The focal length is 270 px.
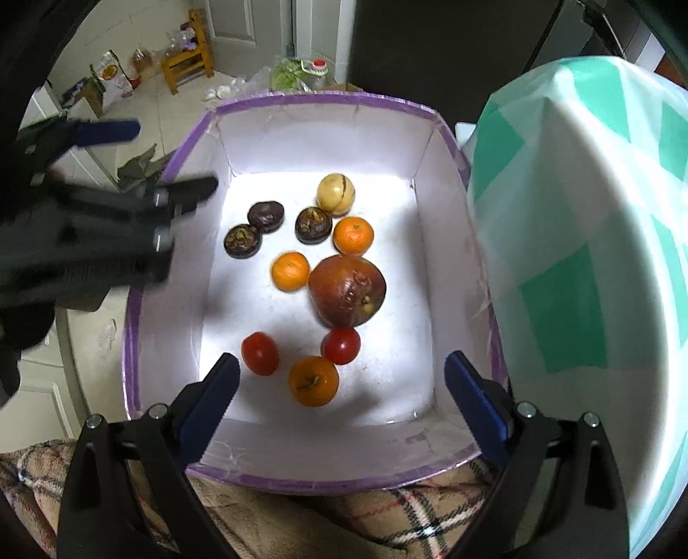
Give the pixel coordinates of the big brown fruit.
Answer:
[347,290]

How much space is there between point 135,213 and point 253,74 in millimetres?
1345

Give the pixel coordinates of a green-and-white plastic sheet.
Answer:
[581,258]

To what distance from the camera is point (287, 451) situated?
16.4 centimetres

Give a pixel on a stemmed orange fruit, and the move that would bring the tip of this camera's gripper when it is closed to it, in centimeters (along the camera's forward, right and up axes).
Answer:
[313, 381], offset (8.4, -2.8, -4.5)

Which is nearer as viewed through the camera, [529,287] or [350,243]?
[529,287]

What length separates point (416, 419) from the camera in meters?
0.229

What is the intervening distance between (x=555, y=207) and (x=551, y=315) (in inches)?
2.08

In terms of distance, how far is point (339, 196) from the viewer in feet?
0.838

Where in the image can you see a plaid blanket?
(387, 516)

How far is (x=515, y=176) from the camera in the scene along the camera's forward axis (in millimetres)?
108

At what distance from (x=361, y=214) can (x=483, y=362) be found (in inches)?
7.99

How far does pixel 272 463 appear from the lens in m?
0.141

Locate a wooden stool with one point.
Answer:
[185,65]

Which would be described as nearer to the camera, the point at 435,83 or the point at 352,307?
the point at 352,307

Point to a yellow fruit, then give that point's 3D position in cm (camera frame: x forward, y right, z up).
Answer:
[336, 194], at (25.5, -0.9, 9.2)

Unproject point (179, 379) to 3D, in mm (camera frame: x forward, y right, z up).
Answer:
(190, -146, -83)

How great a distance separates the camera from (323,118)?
0.237m

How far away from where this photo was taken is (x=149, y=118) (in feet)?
3.114

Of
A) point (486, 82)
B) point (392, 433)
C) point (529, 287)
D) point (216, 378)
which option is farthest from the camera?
point (486, 82)

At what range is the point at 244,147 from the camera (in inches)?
10.13

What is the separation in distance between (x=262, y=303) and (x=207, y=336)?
0.068 meters

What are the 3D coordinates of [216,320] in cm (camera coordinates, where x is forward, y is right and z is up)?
(24.4, -13.0, -3.5)
